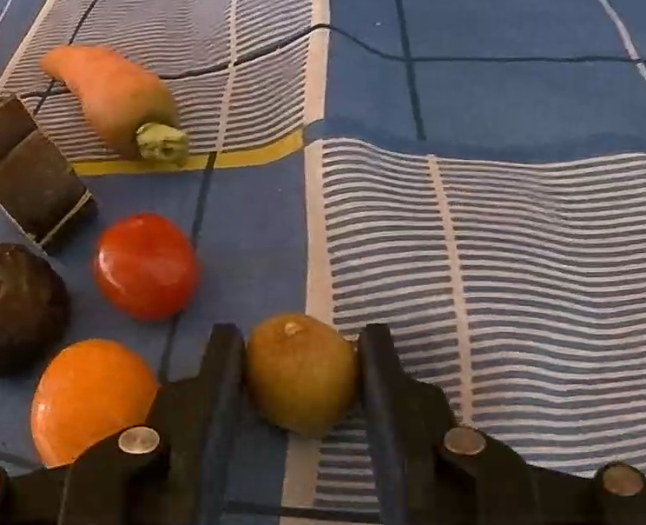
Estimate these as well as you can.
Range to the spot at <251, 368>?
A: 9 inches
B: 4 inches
B: 4 inches
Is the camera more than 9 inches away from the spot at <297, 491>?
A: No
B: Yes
A: No
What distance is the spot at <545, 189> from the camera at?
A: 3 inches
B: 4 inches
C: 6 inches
C: 6 inches
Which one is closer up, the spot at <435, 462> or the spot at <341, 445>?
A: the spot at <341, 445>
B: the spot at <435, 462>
B: the spot at <435, 462>
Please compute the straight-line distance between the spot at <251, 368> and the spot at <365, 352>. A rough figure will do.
1 inch
